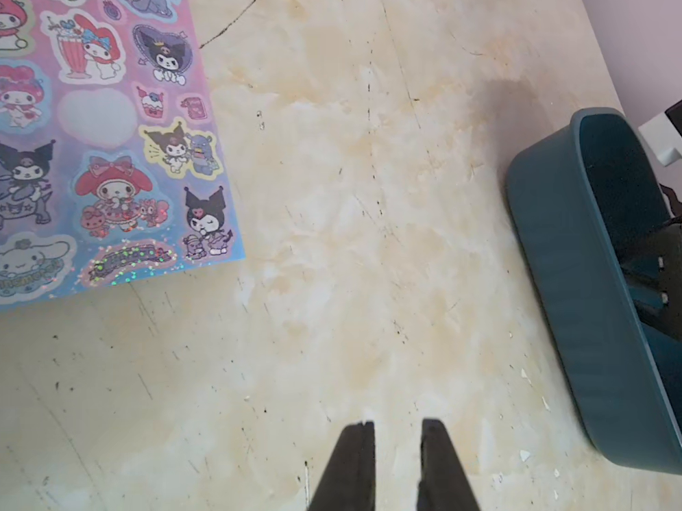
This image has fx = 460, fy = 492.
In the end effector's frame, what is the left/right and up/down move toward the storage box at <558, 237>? right: 11.4 cm, down: 7.8 cm
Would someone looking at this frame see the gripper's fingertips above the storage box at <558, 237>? no
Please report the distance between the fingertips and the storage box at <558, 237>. approximately 24.2 cm
